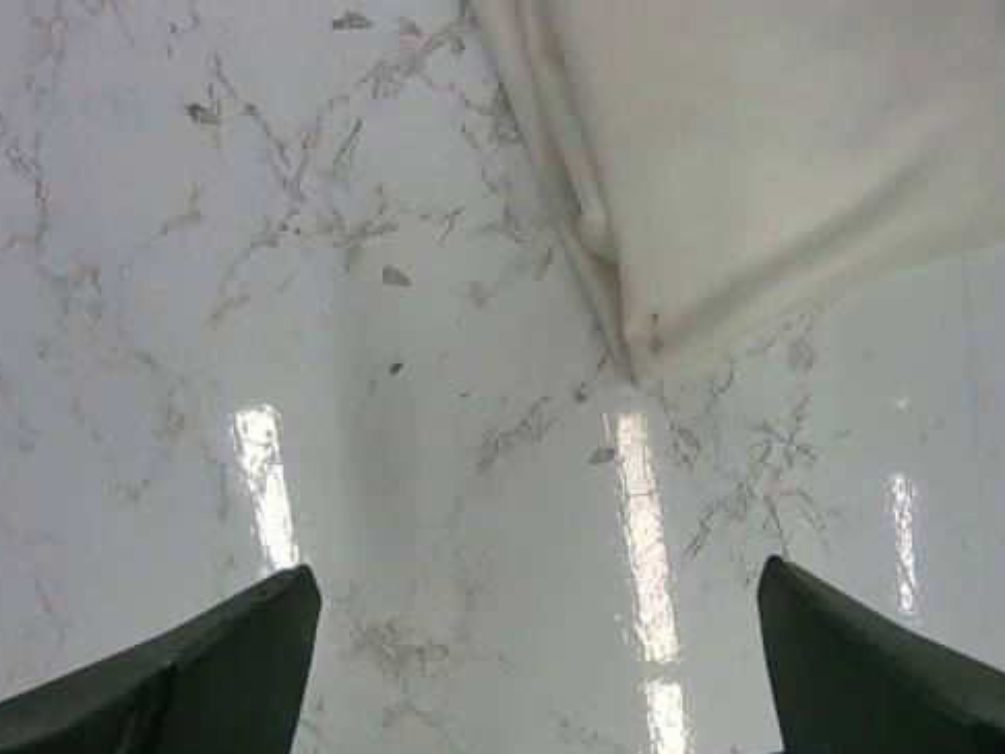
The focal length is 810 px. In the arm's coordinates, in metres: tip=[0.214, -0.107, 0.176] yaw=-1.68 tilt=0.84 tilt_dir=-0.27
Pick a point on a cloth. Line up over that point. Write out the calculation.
Cloth: at (749, 149)
Spot straight below the gripper: (463, 508)
Error right in the picture ≈ 0.115 m
Error up in the picture ≈ 0.140 m
Picture right, in the arm's axes = (cos(yaw), sin(yaw)) = (cos(-1.68), sin(-1.68)) = (-0.109, -0.994)
Picture up, in the arm's axes = (-sin(yaw), cos(yaw)) = (0.994, -0.109)
Move = error right × picture right + error up × picture up = 0.115 × (-0.109, -0.994) + 0.140 × (0.994, -0.109) = (0.127, -0.130) m
New position = tip + move = (0.214, -0.107) + (0.127, -0.130) = (0.341, -0.237) m
Length of the move = √(0.127² + (-0.130)²) = 0.182 m
Lined up already (within 0.02 m)? 0.182 ≥ 0.02, so no
